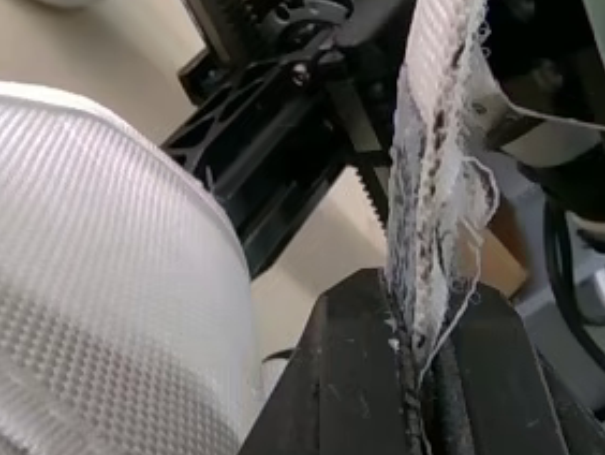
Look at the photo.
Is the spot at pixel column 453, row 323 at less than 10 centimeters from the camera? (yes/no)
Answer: yes
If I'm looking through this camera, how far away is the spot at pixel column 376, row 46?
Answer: ~17.8 centimeters
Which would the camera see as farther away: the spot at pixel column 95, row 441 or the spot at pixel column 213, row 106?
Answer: the spot at pixel column 213, row 106
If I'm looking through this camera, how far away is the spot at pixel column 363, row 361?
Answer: ~7.4 centimeters
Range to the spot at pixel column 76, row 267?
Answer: ~9.7 centimeters
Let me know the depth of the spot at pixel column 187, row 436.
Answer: ~8.2 centimeters
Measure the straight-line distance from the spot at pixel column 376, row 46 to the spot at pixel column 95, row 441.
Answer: ~12.5 centimeters
